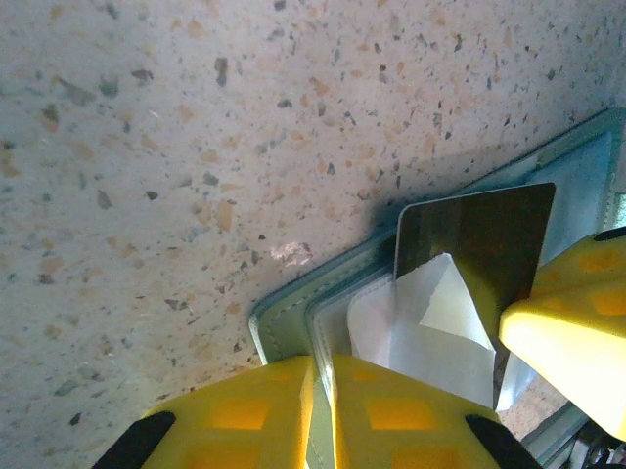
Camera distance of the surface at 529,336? 4.4 in
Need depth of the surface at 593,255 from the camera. 4.7 in
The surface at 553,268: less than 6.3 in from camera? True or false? true
